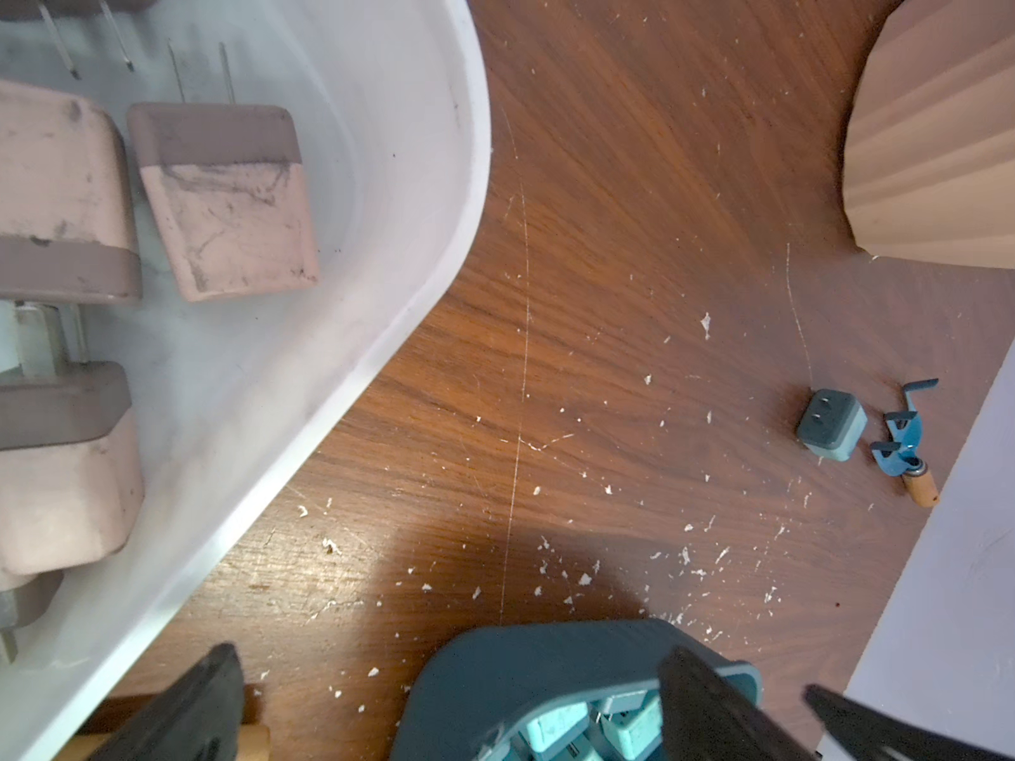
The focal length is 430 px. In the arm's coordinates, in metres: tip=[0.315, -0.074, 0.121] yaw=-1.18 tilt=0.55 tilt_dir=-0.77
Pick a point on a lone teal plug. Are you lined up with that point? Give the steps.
Lone teal plug: pixel (833, 425)
Spot straight below the gripper: (329, 473)
Offset right in the picture: about 0.369 m
Offset up in the picture: about -0.030 m, after correcting for the viewing angle (in raw pixels, the point is above the landing spot)
Picture right, in the arm's axes = (cos(yaw), sin(yaw)) = (cos(-1.18), sin(-1.18)) = (0.381, -0.925)
Picture up, in the arm's axes = (-sin(yaw), cos(yaw)) = (0.925, 0.381)
Move = offset right * picture right + offset up * picture up = 0.369 * (0.381, -0.925) + (-0.030) * (0.925, 0.381) = (0.113, -0.353) m
New position = tip + move = (0.315, -0.074) + (0.113, -0.353) = (0.428, -0.427) m
Distance to move = sqrt(0.113^2 + (-0.353)^2) = 0.371 m
Lined up (within 0.02 m)? 0.371 >= 0.02, so no
